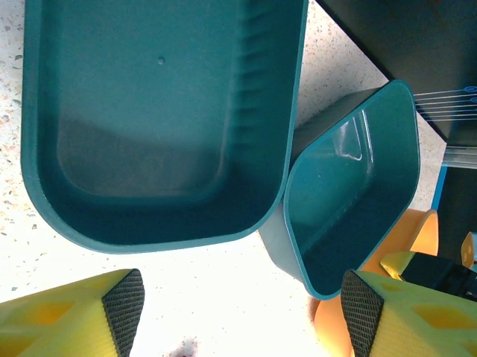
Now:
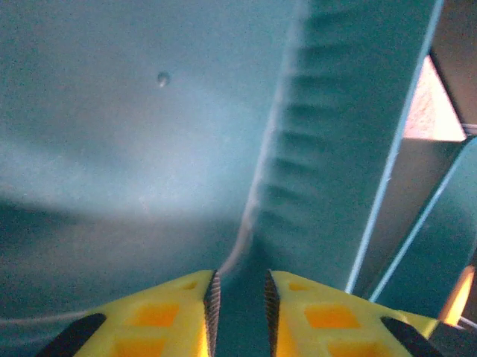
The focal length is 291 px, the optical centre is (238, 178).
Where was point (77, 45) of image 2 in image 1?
[117, 44]
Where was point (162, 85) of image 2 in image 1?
[161, 63]
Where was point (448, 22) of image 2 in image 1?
[354, 13]
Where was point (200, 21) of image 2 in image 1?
[178, 28]
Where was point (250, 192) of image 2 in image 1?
[224, 132]
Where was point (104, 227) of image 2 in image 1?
[136, 145]
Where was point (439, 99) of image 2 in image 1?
[373, 71]
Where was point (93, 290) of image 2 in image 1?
[133, 185]
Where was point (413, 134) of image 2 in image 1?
hidden
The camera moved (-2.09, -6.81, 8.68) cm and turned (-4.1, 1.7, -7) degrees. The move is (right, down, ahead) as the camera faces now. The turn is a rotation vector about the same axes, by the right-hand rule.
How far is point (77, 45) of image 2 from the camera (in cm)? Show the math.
In image 1: (117, 44)
Lens distortion: small
Without the rotation = (117, 44) rotated by (4.1, -1.7, 7) degrees = (121, 1)
Parallax in x = 121 − 77 = 44 px
Pixels from centre = 121 − 238 = -117 px
Depth = (focal length × move right − pixels from centre × move ahead) / parallax = (291 × (-2.09) − (-117) × 8.68) / 44 = (-608.19 − (-1015.56)) / 44 = 407.37 / 44 = 9.3 cm
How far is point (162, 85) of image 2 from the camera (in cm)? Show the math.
In image 1: (161, 63)
Lens distortion: small
Without the rotation = (161, 63) rotated by (4.1, -1.7, 7) degrees = (166, 28)
Parallax in y = 28 − 85 = -57 px
Pixels from centre = 28 − 178 = -150 px
Depth = (focal length × move down − pixels from centre × move ahead) / parallax = (291 × (-6.81) − (-150) × 8.68) / (-57) = (-1981.71 − (-1302)) / (-57) = -679.71 / (-57) = 11.9 cm
